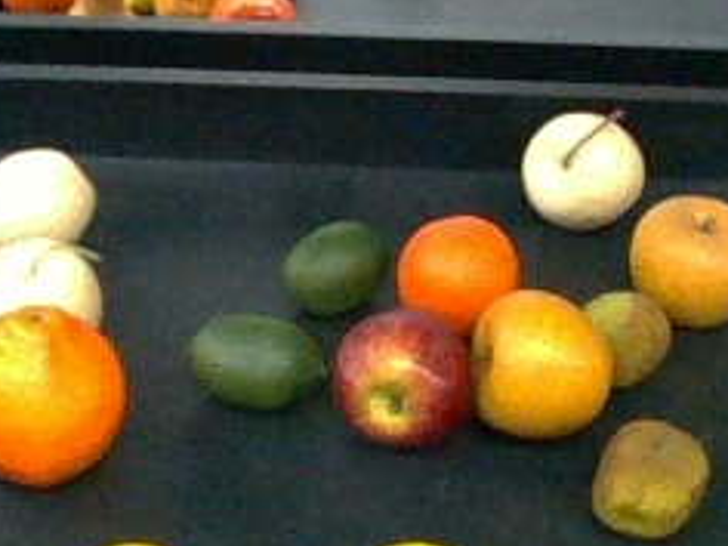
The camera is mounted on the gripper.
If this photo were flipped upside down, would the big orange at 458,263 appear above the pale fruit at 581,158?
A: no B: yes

B

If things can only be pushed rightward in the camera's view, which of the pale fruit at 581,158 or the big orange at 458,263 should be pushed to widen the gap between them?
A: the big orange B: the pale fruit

B

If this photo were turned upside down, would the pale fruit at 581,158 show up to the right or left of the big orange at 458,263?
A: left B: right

A

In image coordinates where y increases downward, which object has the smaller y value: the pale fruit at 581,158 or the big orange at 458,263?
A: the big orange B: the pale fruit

B

